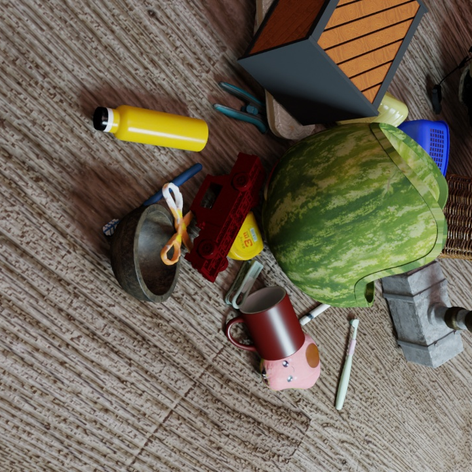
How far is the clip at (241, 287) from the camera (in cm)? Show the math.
Edge pixels: (255, 260), (230, 306)
Physical span across the line of sight ≈ 7.6 cm
Span in pixels = √((255 − 230)² + (306 − 260)²) = 52 px
Focal length ≈ 600 px
Distance = focal length × physical span ÷ span in pixels = 600 × 7.6 ÷ 52 = 87.7 cm
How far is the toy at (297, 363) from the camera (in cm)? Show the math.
Edge pixels: (261, 362), (320, 362)
Physical span across the line of sight ≈ 8.9 cm
Span in pixels = 320 − 261 = 59 px
Distance = focal length × physical span ÷ span in pixels = 600 × 8.9 ÷ 59 = 90.5 cm
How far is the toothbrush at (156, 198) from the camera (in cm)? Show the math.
Edge pixels: (103, 233), (200, 163)
Physical span across the line of sight ≈ 15.7 cm
Span in pixels = √((200 − 103)² + (233 − 163)²) = 120 px
Distance = focal length × physical span ÷ span in pixels = 600 × 15.7 ÷ 120 = 78.5 cm
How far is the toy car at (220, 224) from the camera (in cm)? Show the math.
Edge pixels: (251, 154), (195, 268)
Physical span across the line of sight ≈ 17.0 cm
Span in pixels = √((251 − 195)² + (268 − 154)²) = 127 px
Distance = focal length × physical span ÷ span in pixels = 600 × 17.0 ÷ 127 = 80.3 cm
